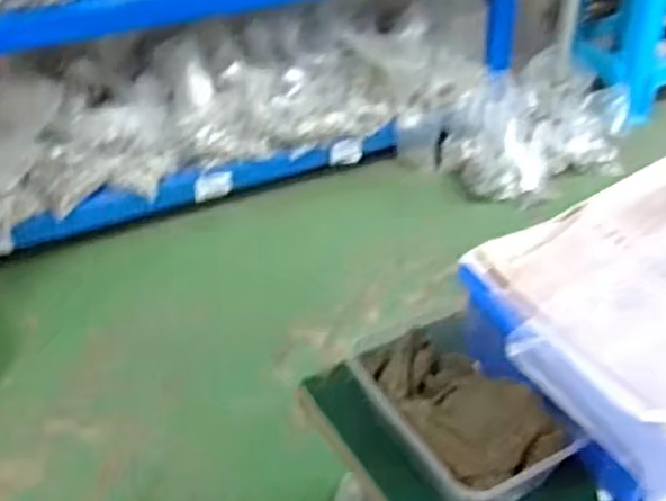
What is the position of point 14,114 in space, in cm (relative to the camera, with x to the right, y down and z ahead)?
(-70.0, -29.9, 184.3)

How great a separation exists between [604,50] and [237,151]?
138.6 centimetres

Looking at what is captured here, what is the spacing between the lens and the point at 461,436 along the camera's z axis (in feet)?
1.649

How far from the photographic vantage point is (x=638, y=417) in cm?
45.1

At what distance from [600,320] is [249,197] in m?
1.759

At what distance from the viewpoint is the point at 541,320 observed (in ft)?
1.716

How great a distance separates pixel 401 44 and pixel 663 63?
33.53 inches

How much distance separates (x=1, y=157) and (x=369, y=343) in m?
1.511

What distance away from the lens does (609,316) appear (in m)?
0.527

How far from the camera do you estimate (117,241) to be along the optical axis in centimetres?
207.0

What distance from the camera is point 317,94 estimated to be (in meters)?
2.077

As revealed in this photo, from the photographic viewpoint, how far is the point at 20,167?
1.868m

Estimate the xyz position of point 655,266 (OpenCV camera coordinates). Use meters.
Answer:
(0.240, 0.012, 0.563)

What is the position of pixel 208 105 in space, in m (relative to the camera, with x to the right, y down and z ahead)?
(-0.294, -0.351, 1.975)

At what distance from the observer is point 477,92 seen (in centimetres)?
211.9

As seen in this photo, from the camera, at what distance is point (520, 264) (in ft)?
1.906
